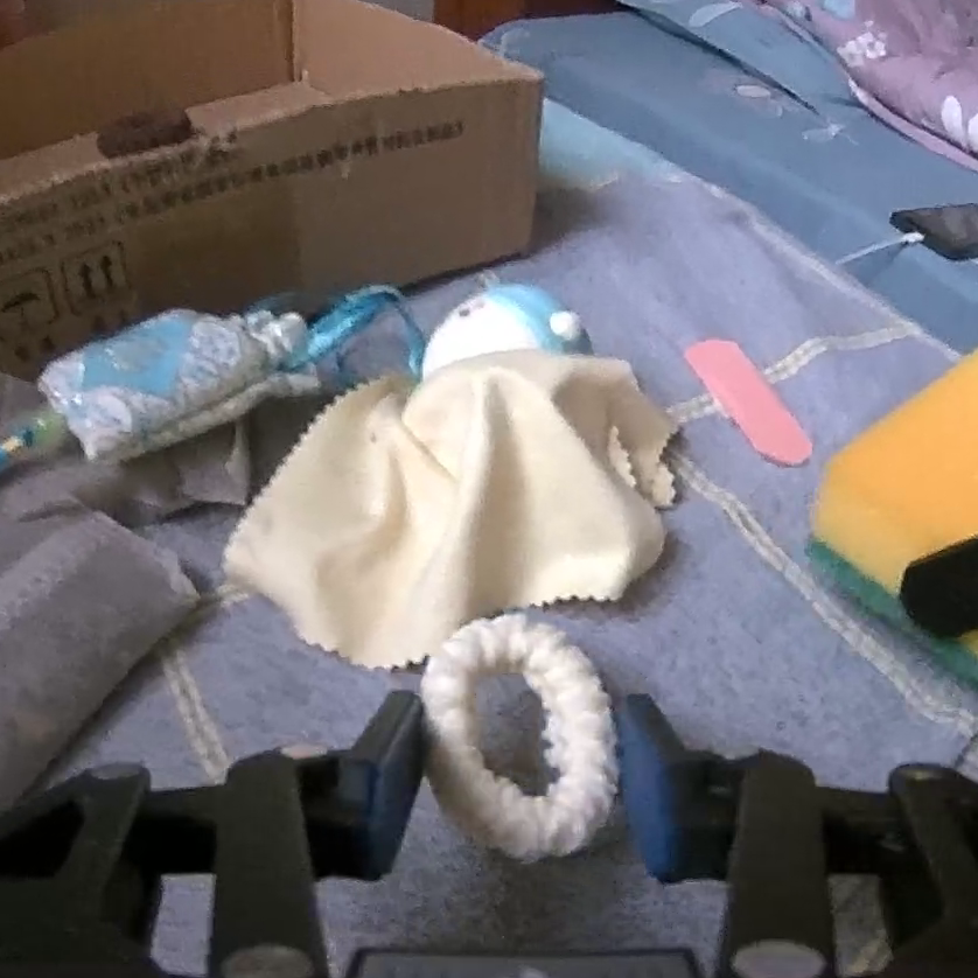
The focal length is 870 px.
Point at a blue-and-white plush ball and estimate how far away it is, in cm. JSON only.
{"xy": [510, 318], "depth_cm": 22.9}
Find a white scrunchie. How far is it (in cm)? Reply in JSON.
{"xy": [519, 747], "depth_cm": 17.9}
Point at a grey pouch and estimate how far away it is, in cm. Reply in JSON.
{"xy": [8, 634], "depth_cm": 16.5}
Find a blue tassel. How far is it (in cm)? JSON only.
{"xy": [160, 389], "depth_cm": 20.6}
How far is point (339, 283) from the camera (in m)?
0.29
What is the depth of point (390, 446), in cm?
22.0
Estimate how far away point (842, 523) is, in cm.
18.9
